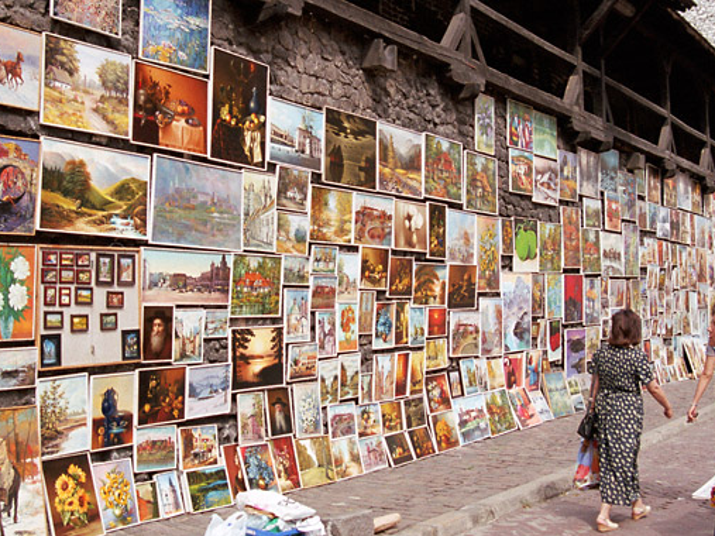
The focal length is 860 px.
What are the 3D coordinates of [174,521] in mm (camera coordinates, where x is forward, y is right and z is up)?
(5916, -1267, -1736)

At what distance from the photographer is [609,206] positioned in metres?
13.6

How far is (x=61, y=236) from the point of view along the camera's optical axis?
17.7ft

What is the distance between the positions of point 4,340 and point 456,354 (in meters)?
5.58

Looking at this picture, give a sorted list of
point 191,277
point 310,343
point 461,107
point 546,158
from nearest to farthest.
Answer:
1. point 191,277
2. point 310,343
3. point 461,107
4. point 546,158

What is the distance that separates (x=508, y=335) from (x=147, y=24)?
6249mm

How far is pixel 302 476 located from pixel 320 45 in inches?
150

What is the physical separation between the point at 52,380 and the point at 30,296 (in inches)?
21.5

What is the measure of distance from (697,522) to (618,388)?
1161 mm

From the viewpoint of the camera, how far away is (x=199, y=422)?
6287mm

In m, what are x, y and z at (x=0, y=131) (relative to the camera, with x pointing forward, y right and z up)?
(5.05, -2.17, 0.83)

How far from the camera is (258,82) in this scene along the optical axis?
6947 mm

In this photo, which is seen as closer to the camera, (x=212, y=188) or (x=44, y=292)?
(x=44, y=292)

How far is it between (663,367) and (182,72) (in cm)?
1248

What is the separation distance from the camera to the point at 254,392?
6818 mm

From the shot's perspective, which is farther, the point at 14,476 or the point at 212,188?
the point at 212,188

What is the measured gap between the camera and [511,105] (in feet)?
35.5

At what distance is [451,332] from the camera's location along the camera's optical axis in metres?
9.51

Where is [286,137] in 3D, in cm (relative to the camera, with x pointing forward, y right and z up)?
(723, -61, 111)

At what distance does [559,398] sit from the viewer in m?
11.7

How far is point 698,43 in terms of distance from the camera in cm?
1507

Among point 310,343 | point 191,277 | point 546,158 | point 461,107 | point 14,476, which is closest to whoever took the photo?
point 14,476

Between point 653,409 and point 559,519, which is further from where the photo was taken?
point 653,409
